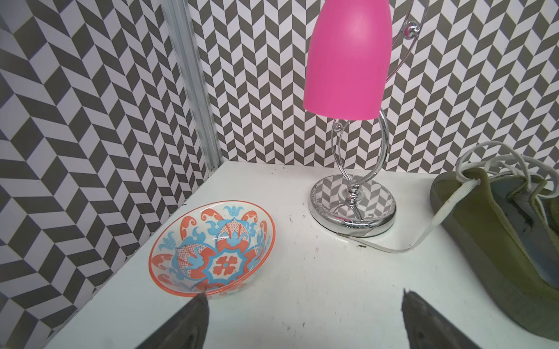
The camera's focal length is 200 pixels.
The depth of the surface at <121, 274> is 10 inches.
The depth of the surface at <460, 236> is 10 inches.
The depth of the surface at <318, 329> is 8 inches.
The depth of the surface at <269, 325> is 8 inches.
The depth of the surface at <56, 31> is 9 inches.
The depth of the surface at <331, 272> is 10 inches.
